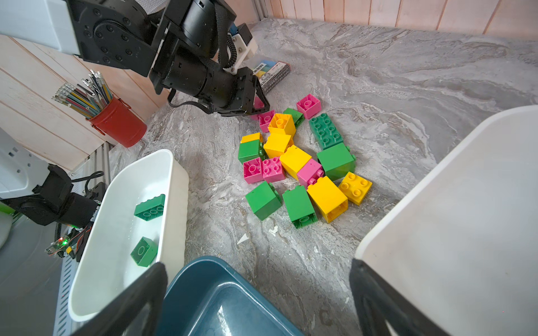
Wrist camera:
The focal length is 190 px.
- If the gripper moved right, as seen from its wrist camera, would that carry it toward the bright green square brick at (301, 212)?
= yes
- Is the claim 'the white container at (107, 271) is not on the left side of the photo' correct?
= no
